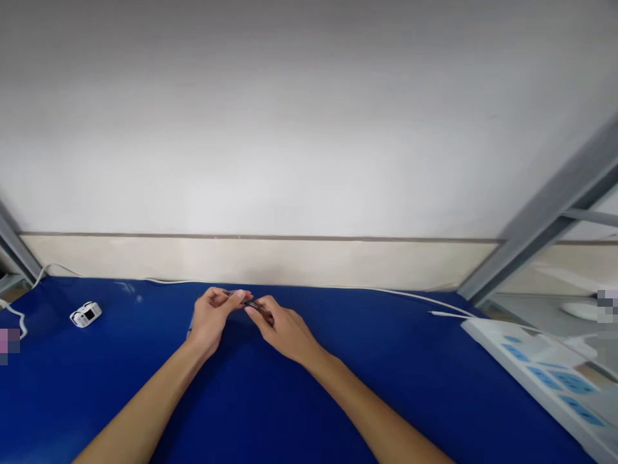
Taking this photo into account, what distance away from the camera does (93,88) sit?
27.9cm

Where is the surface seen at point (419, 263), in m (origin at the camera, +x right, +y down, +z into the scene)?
(0.230, 0.094, 0.636)

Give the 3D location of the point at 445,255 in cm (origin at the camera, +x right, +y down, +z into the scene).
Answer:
(27.6, 6.6, 63.8)

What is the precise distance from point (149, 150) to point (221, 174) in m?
0.183

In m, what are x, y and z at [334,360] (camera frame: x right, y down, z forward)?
(0.033, 0.263, 0.374)

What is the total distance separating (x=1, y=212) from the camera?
241 millimetres

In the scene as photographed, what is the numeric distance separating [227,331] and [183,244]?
10.58 inches

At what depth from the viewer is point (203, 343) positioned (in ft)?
0.977

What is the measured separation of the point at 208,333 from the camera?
1.017 ft

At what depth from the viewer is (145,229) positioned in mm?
386

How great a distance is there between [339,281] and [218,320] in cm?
35.3

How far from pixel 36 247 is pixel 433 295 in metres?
1.059

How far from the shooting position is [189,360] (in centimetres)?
27.6

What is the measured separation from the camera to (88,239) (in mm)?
351

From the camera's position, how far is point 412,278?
66.1cm

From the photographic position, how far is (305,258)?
21.27 inches

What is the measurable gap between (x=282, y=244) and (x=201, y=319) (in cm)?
26.6

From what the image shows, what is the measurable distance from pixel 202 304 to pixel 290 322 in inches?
6.29
